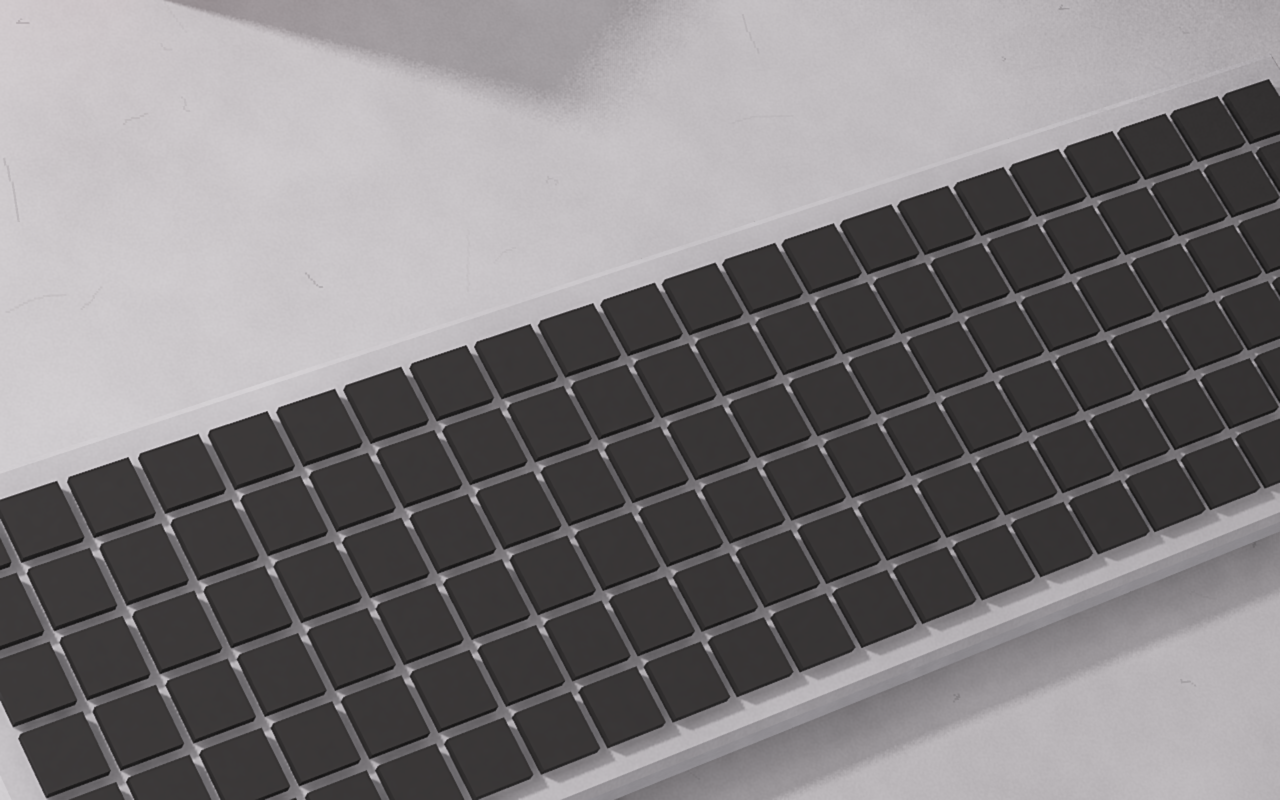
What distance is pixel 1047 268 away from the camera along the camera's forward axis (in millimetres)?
1028

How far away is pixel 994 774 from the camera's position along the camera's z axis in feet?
3.18

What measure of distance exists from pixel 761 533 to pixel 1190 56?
0.754 ft

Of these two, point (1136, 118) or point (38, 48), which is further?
point (1136, 118)

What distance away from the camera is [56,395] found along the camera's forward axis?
940mm

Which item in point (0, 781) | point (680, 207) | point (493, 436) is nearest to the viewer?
point (0, 781)

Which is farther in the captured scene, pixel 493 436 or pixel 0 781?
pixel 493 436

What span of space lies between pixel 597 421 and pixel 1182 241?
0.622 ft

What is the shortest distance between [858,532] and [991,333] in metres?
0.08

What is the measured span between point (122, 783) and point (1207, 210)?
1.169ft

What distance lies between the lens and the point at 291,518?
3.031 feet

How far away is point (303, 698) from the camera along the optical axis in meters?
0.90

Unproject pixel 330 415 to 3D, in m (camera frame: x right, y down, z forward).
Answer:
(-0.077, 0.004, 0.940)

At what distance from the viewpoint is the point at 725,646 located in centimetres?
94.3

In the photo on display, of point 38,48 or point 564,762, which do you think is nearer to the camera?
point 564,762

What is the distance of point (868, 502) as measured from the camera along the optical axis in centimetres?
97.5

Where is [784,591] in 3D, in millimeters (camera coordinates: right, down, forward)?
(36, 48, 955)

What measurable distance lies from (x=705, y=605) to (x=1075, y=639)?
0.11m

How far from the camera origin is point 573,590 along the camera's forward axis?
3.076 ft

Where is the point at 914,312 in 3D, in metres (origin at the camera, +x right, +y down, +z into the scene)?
(0.073, -0.023, 1.008)

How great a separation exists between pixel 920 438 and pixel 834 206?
0.07 meters

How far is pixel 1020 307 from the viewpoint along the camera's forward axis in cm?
102.3

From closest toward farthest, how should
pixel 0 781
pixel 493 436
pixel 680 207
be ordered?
1. pixel 0 781
2. pixel 493 436
3. pixel 680 207
